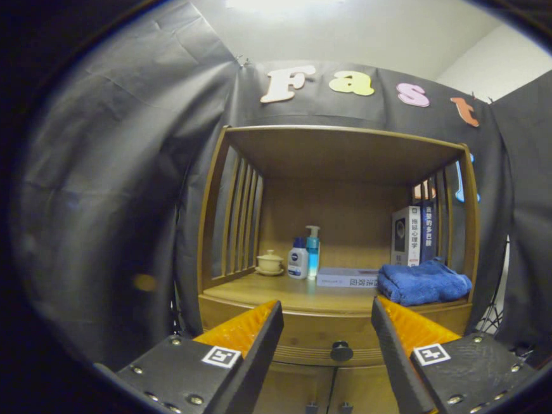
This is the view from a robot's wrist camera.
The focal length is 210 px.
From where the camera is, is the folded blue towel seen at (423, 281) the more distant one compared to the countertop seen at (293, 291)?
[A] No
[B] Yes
A
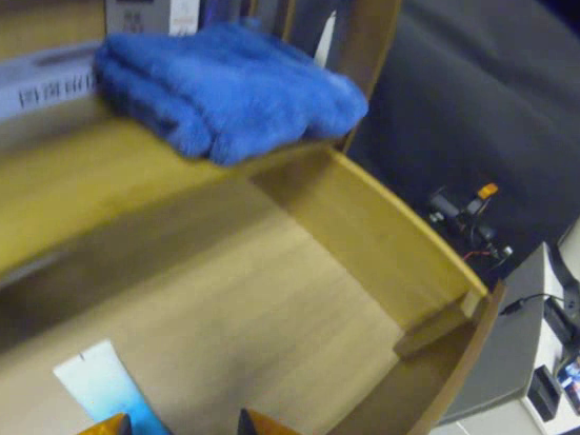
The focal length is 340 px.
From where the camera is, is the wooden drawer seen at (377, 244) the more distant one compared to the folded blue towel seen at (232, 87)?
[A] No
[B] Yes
B
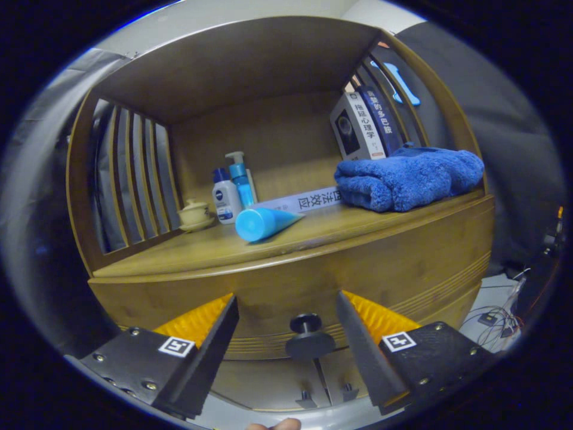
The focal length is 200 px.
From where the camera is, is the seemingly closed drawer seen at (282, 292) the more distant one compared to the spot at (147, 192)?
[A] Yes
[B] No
B
